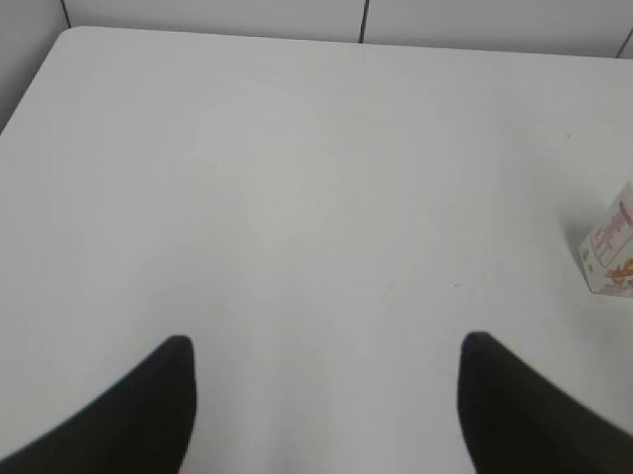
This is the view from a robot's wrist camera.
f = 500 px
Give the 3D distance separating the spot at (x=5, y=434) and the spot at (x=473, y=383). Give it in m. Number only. 0.332
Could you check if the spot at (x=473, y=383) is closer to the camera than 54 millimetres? No.
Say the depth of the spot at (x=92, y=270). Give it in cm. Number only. 41.0
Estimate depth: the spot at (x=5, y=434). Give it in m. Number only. 0.326
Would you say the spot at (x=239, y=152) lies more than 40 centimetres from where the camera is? Yes.
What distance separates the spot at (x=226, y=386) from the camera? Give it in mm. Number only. 358
